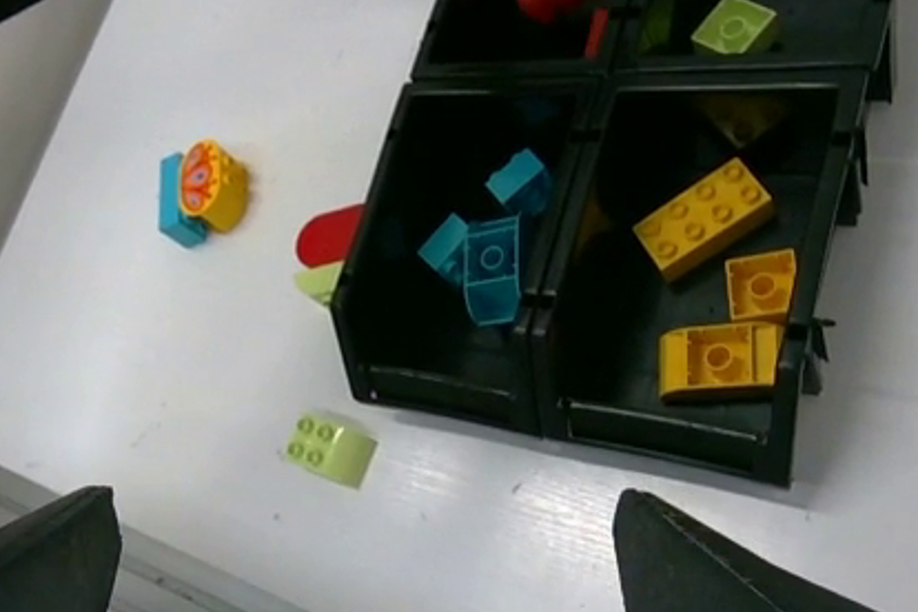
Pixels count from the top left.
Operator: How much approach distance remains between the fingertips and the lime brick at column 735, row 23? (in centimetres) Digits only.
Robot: 37.4
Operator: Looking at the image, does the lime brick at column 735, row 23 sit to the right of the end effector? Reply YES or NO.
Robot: YES
